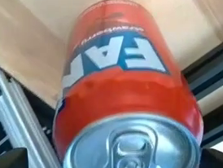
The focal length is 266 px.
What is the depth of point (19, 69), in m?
0.22
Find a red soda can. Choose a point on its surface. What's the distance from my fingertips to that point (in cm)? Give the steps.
Where the fingertips would meet: pixel (114, 161), depth ≈ 10.9 cm
Red soda can: pixel (126, 130), depth ≈ 10.6 cm
Forward = object depth − fingertip depth = 10.6 − 10.9 = -0.3 cm
Right of the fingertips ≈ 0.4 cm
Down from the fingertips ≈ -1.3 cm
Straight-line distance = √(forward² + right² + down²) = √((-0.3)² + 0.4² + (-1.3)²) = 1.4 cm
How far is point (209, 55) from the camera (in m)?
0.21
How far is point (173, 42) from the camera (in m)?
0.20
